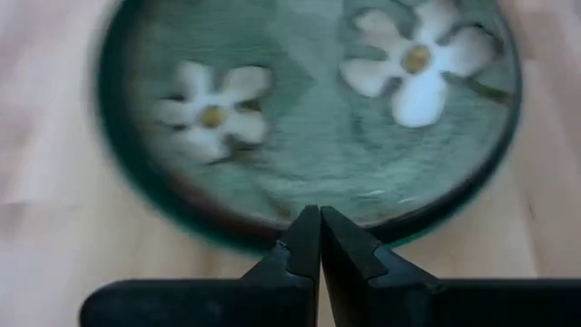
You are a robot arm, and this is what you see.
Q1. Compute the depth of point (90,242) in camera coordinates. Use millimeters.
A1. approximately 165 mm

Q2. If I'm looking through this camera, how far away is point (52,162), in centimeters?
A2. approximately 18 cm

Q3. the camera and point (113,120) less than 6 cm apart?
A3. no

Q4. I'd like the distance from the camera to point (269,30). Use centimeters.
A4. approximately 17 cm

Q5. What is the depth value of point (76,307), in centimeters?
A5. approximately 15 cm

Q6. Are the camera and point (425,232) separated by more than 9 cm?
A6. yes

